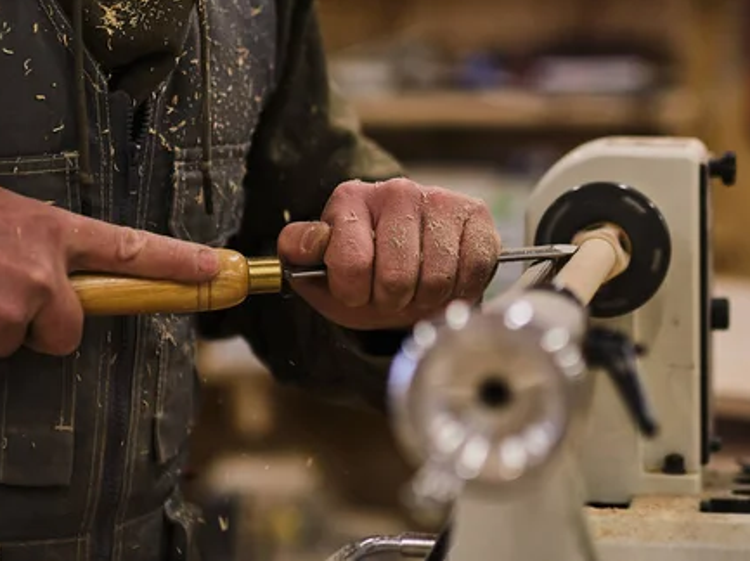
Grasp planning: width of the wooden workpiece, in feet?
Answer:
~0.1 feet
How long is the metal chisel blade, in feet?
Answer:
~0.6 feet
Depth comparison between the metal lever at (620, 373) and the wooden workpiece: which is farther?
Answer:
The wooden workpiece
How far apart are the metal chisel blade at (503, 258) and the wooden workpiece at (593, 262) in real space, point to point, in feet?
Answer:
~0.5 feet
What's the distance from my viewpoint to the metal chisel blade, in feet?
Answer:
~5.5 feet
